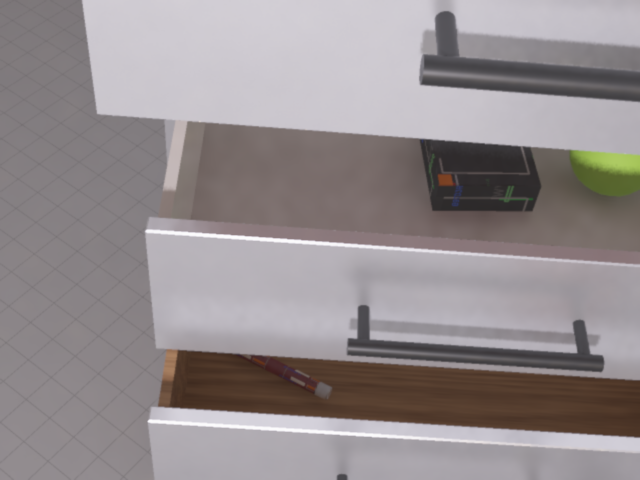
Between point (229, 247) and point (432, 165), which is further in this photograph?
point (432, 165)

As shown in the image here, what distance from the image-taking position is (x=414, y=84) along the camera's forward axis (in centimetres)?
38.9

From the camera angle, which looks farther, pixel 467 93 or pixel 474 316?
pixel 474 316

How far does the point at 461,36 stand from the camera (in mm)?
370

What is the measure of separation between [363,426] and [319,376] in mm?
168

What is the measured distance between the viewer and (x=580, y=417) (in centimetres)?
81.5

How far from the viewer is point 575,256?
583 millimetres

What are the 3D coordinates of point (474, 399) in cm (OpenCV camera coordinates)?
(13.0, 13.4, 81.9)

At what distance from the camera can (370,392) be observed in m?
0.815

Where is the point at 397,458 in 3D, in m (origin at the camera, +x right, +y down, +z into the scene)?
(0.054, 0.151, 0.676)

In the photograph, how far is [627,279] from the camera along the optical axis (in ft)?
1.943

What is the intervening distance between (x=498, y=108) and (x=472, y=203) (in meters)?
0.366

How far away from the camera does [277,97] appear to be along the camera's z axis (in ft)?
1.299

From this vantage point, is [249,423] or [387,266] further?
[249,423]

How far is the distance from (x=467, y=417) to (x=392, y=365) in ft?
0.252

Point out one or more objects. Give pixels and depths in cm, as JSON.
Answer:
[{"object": "marker", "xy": [289, 374], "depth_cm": 80.8}]

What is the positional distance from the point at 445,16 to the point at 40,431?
1.836 feet

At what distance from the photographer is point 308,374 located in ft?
2.698
